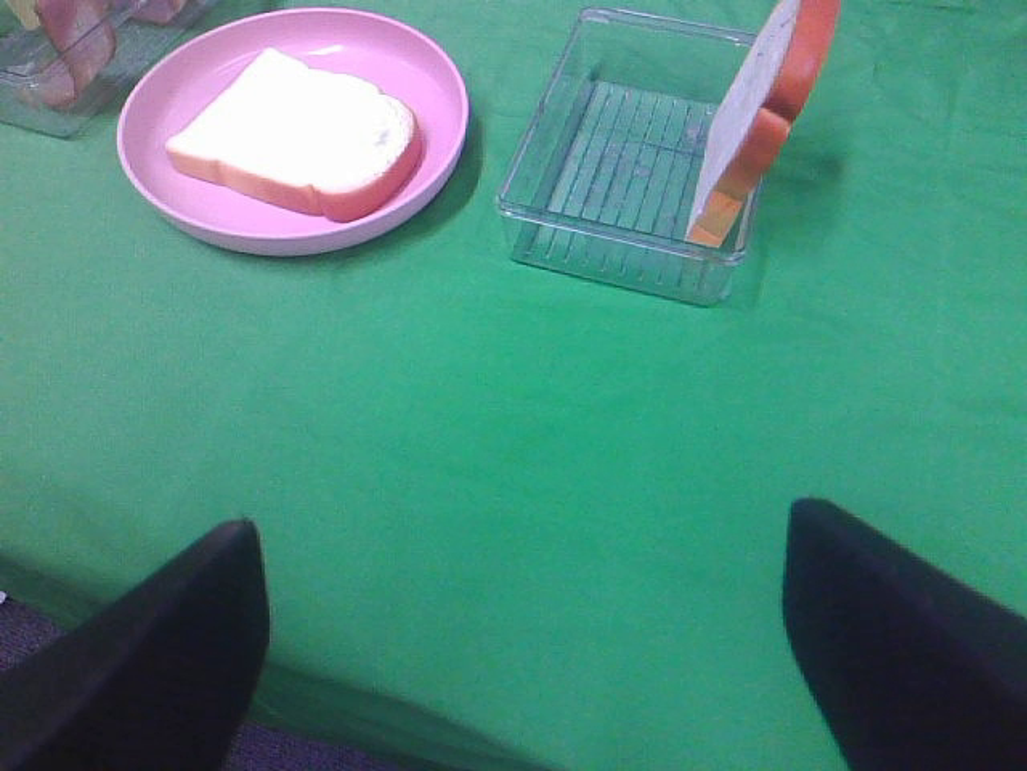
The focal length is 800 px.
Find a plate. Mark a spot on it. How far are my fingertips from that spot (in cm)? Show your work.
Where the fingertips would meet: at (514, 565), depth ~ 12.0 cm
Plate: at (442, 81), depth ~ 50.7 cm
Ahead = object depth - fingertip depth = 50.7 - 12.0 = 38.7 cm
Right of the fingertips ~ -4.5 cm
Down from the fingertips ~ -20.5 cm
Total distance = sqrt(ahead**2 + right**2 + down**2) = sqrt(38.7**2 + (-4.5)**2 + (-20.5)**2) = 44.0 cm
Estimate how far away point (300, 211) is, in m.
0.461
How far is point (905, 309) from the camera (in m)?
0.436
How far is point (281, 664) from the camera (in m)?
0.327
